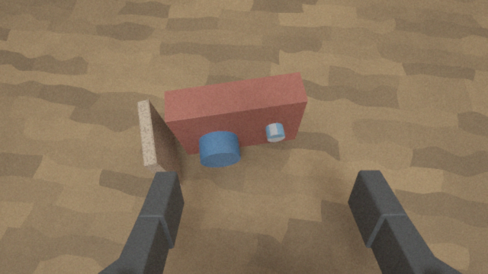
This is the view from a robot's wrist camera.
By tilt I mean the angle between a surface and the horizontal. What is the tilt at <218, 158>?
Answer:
90°
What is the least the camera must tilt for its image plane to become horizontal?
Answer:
25°
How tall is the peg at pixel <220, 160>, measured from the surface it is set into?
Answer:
17 mm
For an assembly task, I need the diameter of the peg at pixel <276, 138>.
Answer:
13 mm
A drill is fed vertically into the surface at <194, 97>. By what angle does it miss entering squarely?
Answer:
0°
